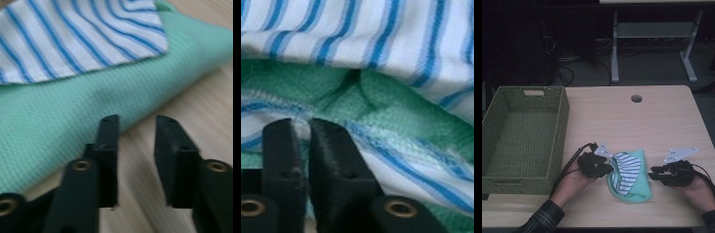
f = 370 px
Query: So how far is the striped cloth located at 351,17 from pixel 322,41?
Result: 1.7 cm.
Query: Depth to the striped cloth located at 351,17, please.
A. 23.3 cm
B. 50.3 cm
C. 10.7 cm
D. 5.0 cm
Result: C
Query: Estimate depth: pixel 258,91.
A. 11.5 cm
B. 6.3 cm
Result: A
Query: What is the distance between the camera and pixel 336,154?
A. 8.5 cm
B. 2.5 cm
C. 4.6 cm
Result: A
